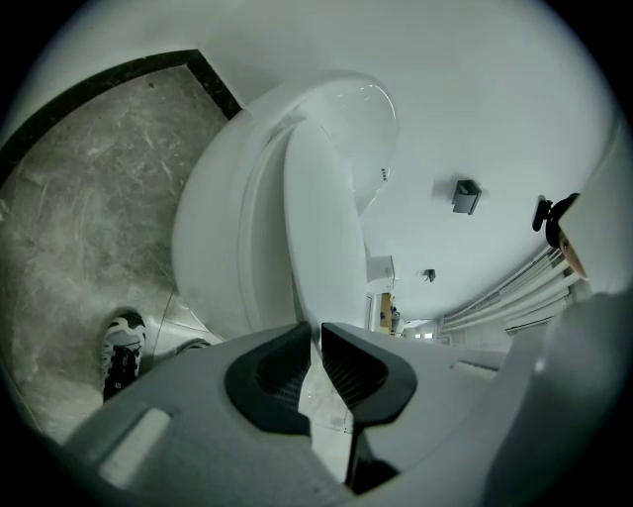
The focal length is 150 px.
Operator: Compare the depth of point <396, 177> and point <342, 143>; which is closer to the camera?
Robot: point <342, 143>
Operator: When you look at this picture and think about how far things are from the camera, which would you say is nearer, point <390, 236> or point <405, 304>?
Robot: point <390, 236>
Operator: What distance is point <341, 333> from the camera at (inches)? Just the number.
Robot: 3.6
